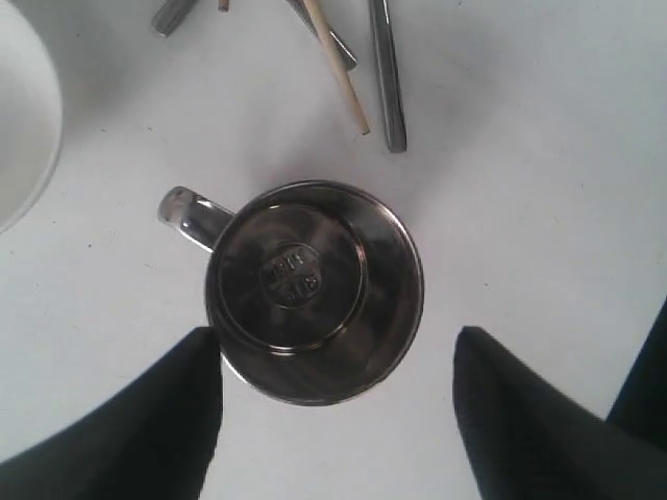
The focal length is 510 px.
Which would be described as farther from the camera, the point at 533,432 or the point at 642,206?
the point at 642,206

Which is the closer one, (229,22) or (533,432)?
(533,432)

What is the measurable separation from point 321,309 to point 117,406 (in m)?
0.179

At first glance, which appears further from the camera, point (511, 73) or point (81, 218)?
point (511, 73)

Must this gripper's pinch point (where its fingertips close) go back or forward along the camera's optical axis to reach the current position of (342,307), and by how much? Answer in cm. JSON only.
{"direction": "forward", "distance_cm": 14.1}

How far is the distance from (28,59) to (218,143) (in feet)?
0.312

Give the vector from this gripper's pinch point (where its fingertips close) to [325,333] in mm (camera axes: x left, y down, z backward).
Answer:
(5, 22, -138)

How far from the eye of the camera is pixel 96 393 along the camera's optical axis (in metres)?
0.246

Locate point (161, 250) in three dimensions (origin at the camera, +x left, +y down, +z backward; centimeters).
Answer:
(8.5, 1.2, -25.5)

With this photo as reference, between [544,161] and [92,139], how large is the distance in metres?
0.244

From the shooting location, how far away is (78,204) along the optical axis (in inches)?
9.82

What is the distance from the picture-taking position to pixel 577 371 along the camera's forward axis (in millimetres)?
292

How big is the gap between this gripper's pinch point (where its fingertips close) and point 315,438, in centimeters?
16.3

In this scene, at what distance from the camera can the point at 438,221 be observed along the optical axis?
0.929ft

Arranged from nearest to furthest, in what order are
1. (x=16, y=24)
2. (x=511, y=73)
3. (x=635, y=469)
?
(x=635, y=469) < (x=16, y=24) < (x=511, y=73)

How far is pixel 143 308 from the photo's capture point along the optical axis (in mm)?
252

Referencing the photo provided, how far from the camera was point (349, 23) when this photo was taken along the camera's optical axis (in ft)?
0.922

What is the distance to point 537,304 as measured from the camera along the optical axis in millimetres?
291

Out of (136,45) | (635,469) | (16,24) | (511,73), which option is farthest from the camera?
(511,73)

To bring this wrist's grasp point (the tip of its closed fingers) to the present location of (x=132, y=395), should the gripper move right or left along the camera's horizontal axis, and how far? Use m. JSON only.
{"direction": "left", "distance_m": 0.035}

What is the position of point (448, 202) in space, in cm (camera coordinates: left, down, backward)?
(-6.5, -1.3, -28.5)

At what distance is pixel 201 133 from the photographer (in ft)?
0.862

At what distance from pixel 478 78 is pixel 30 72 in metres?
0.232

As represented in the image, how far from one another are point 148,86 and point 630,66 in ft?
0.912

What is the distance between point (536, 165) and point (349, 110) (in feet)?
0.370

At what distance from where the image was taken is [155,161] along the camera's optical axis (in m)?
0.258

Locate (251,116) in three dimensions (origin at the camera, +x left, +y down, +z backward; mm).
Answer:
(42, -58, -268)
